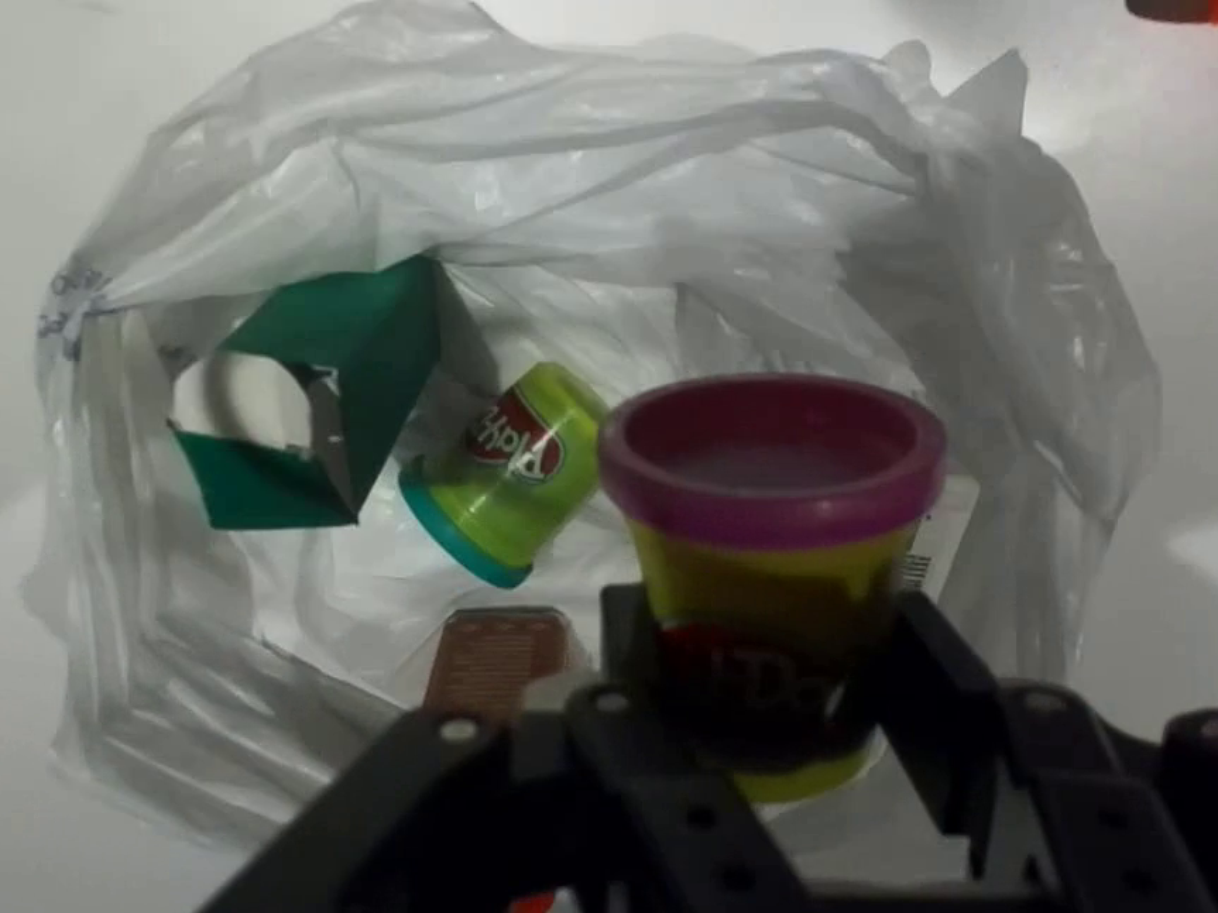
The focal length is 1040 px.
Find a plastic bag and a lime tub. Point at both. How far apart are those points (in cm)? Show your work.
Plastic bag: pixel (504, 155), depth ~ 25.4 cm
Lime tub: pixel (521, 464), depth ~ 29.6 cm
Gap across the image ~ 7.4 cm
Depth gap = 29.6 - 25.4 = 4.2 cm
Total distance = sqrt(gap across the image**2 + depth gap**2) = sqrt(7.4**2 + 4.2**2) = 8.5 cm
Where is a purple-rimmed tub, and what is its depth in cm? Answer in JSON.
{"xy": [781, 580], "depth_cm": 13.3}
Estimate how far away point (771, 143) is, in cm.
25.8
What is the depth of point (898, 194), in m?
0.27
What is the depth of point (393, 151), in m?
0.25
